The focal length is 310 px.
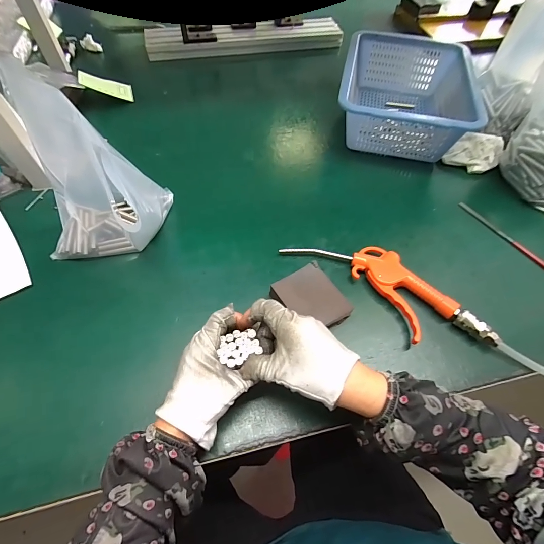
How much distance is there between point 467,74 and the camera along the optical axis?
55.7cm

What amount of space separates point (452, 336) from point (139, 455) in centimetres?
36.2

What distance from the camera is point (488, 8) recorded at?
875mm

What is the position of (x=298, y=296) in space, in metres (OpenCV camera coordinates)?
(0.033, 0.030, 0.372)

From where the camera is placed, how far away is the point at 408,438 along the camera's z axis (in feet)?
0.801

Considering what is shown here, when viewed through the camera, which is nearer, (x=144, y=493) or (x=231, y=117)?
(x=144, y=493)

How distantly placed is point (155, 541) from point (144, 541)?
0.012 m

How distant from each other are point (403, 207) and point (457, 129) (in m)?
0.138

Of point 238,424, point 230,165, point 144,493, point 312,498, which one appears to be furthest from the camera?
point 230,165

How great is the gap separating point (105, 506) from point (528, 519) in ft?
1.044

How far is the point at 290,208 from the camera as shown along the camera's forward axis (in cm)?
49.4

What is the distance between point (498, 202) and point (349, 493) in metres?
0.523

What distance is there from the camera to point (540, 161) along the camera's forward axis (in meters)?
0.460

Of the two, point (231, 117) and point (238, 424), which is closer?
point (238, 424)

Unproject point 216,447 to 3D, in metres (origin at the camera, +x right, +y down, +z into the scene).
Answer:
(-0.055, 0.175, 0.306)

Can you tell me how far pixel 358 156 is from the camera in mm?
577

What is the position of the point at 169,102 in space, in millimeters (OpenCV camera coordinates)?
(-222, -366, 663)

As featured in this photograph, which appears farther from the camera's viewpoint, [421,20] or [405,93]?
[421,20]

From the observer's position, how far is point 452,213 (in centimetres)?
48.5

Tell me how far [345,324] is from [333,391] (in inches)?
5.47

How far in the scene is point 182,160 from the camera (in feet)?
1.812

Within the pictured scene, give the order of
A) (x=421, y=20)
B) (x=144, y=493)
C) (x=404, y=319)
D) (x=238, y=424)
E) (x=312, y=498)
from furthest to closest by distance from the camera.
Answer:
1. (x=421, y=20)
2. (x=312, y=498)
3. (x=404, y=319)
4. (x=238, y=424)
5. (x=144, y=493)

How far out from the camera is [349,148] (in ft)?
1.843
